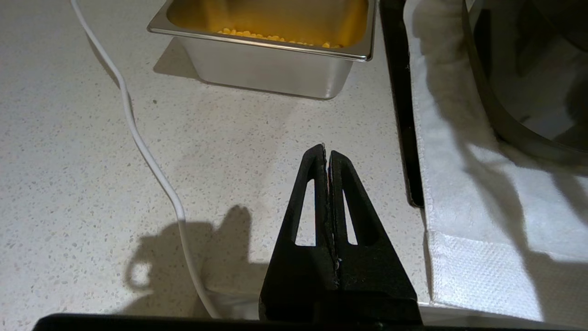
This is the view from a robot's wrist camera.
> the depth at the spot at (185,155)? Reply in plain English.
That's 352 mm.
> the depth at the spot at (463,142)? Reply in plain English.
That's 369 mm.
> the depth at the spot at (461,159)? Reply in plain English.
That's 355 mm.
> the depth at the white cloth at (483,221)? Reply in plain English.
That's 314 mm.
